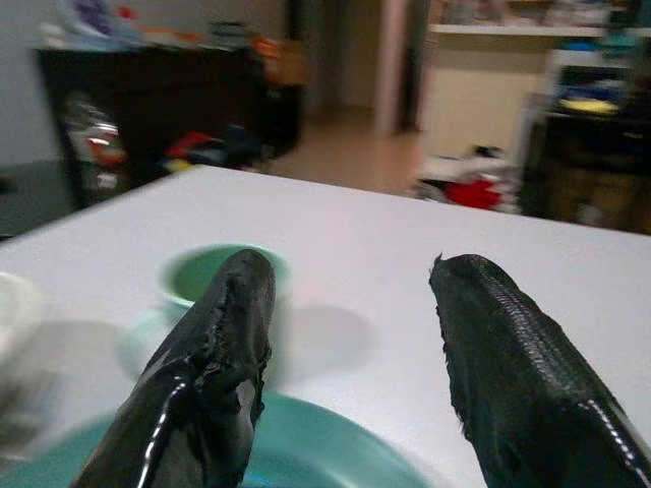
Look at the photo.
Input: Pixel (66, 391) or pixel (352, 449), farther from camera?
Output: I think pixel (66, 391).
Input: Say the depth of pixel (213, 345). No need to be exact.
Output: Around 65 mm.
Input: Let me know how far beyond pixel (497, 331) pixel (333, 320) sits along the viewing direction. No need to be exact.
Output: I'd say 284 mm.
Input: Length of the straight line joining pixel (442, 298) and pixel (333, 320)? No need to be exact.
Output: It comes to 267 mm.
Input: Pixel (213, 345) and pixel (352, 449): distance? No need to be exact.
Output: Close to 166 mm.
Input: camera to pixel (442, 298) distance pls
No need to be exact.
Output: The depth is 94 mm.
